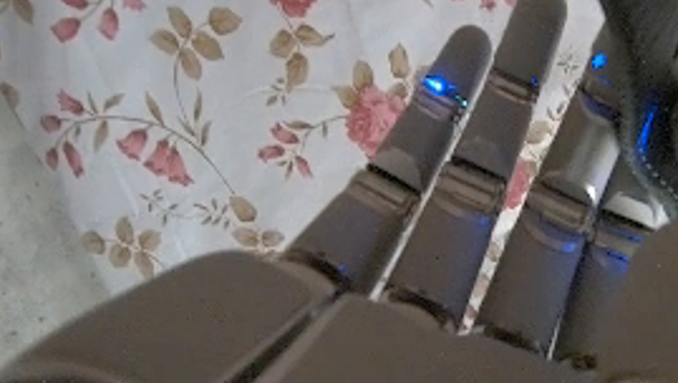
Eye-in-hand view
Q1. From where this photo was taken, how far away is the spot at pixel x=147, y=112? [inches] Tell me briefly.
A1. 21.0 in from the camera.

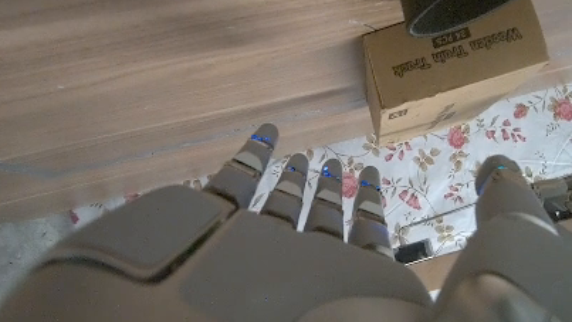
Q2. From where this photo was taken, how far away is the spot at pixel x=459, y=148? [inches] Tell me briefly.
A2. 27.2 in from the camera.

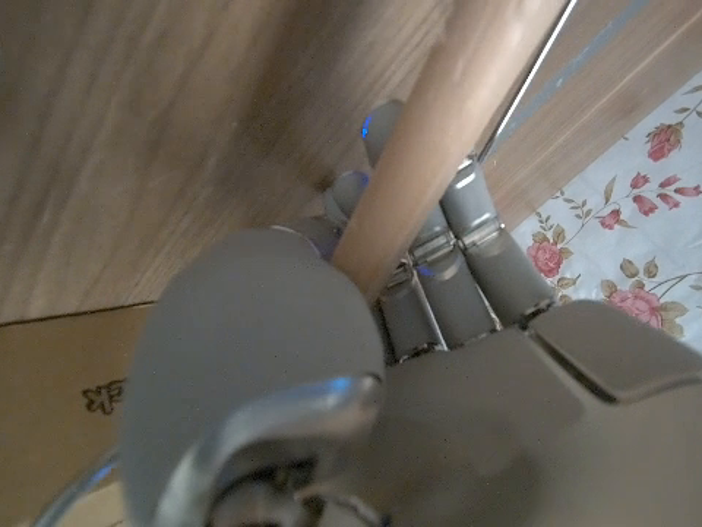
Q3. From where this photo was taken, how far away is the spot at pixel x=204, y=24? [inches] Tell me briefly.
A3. 3.6 in from the camera.

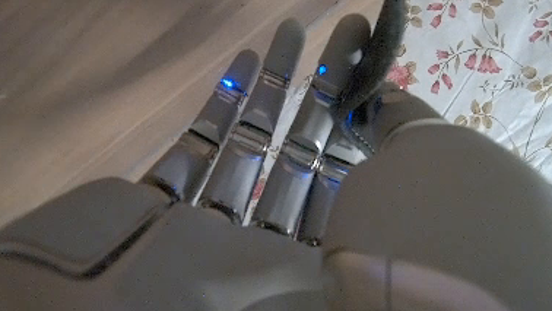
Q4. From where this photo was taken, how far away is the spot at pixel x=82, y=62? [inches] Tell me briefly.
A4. 5.2 in from the camera.

